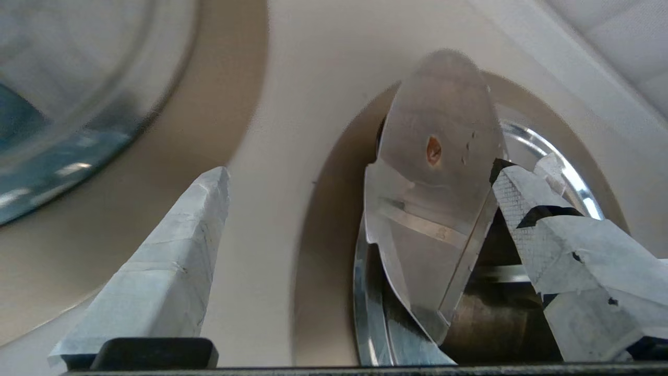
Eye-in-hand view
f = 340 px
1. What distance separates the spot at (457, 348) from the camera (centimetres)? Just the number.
18.9
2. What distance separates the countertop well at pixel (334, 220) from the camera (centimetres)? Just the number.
17.1
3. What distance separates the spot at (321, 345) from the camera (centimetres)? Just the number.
15.5
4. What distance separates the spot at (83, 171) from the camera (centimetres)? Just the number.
12.5
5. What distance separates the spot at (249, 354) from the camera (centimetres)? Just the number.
14.1
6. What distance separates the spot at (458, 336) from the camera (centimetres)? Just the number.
19.1
